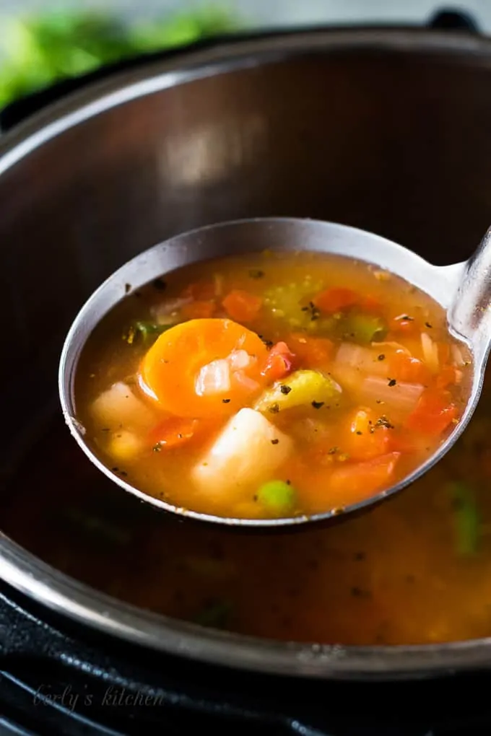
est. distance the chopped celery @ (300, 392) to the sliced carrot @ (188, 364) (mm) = 26
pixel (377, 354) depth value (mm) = 301
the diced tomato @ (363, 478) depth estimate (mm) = 281
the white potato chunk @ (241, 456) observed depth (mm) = 281
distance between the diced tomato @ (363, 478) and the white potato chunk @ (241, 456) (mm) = 26
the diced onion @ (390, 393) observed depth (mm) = 294
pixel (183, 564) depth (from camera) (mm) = 339
